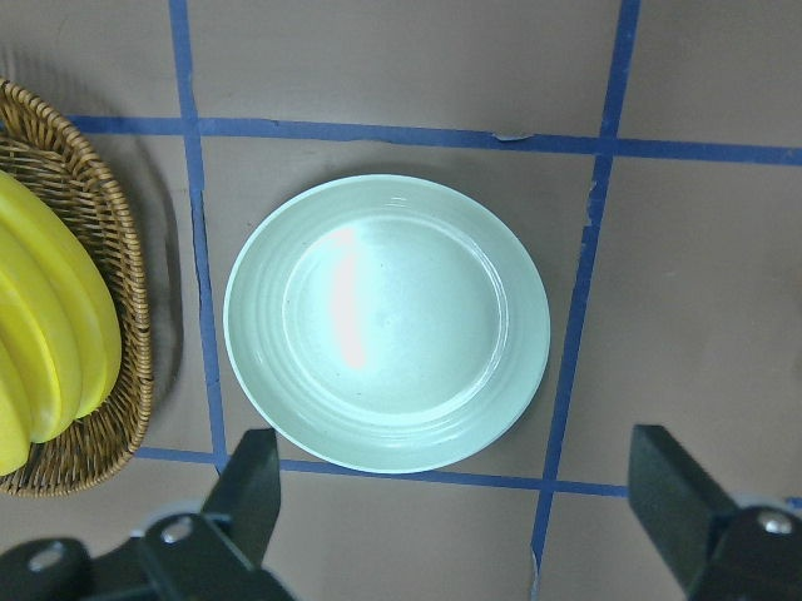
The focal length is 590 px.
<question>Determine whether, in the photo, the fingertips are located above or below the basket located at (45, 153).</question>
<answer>The fingertips appear below the basket located at (45, 153) in the photo.</answer>
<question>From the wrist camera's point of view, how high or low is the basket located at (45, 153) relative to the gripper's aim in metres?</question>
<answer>Offset is 0.084 metres up.</answer>
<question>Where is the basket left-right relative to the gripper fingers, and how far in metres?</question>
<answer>Roughly 0.228 metres left for the basket.</answer>
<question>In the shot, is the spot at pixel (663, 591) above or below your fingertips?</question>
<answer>In the shot, the spot at pixel (663, 591) is below the fingertips.</answer>
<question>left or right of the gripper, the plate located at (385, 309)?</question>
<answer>Looks like left.</answer>
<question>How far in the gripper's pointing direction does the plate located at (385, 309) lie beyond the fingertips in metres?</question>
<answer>Still 0.208 metres.</answer>
